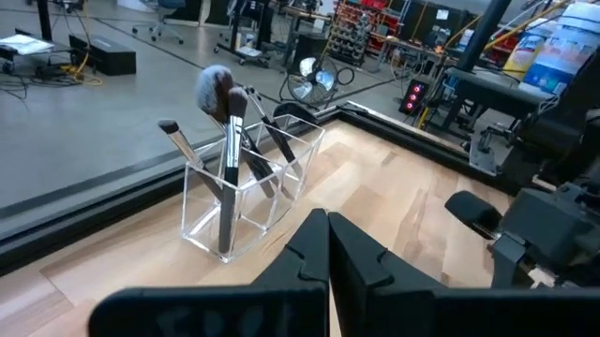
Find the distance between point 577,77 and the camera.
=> approx. 45.0 cm
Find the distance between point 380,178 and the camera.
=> approx. 47.1 cm
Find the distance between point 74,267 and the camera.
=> approx. 22.2 cm
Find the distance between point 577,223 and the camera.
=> approx. 19.8 cm
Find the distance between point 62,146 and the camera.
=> approx. 167.3 cm
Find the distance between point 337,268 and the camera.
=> approx. 8.4 cm
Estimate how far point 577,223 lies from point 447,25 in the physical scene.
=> approx. 512.0 cm
